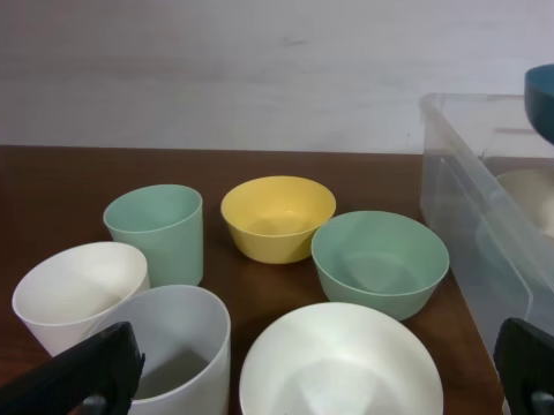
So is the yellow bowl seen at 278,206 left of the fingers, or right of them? left
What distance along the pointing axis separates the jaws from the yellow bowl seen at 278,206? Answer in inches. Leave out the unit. 13
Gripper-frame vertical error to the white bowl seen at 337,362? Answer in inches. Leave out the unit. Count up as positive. -6
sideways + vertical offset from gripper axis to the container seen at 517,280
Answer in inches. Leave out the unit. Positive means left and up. -5, -3
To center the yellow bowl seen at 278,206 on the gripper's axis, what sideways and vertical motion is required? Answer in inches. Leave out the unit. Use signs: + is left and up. 2, -5
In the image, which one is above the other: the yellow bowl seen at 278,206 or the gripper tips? the yellow bowl seen at 278,206
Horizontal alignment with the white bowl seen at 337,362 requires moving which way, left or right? right
